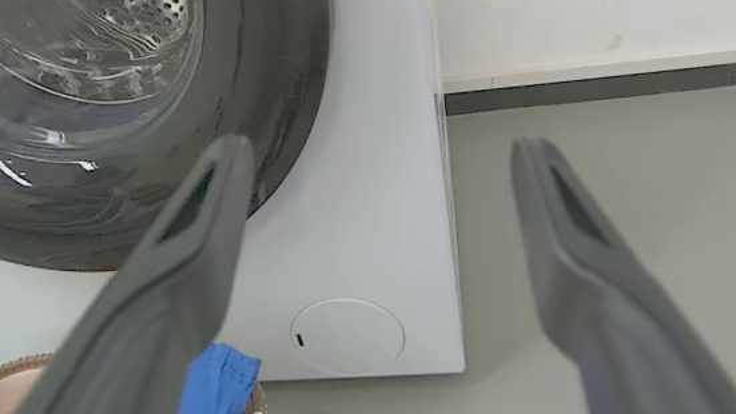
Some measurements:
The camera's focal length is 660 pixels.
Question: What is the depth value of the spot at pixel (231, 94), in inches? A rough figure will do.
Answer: approx. 19 in

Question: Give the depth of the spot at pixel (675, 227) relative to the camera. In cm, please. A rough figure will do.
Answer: approx. 86 cm

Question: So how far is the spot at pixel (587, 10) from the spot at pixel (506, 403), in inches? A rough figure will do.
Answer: approx. 26 in

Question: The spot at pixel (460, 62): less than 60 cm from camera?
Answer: no

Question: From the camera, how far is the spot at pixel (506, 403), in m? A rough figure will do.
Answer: approx. 0.69 m

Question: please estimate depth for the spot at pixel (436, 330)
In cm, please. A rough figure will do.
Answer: approx. 66 cm

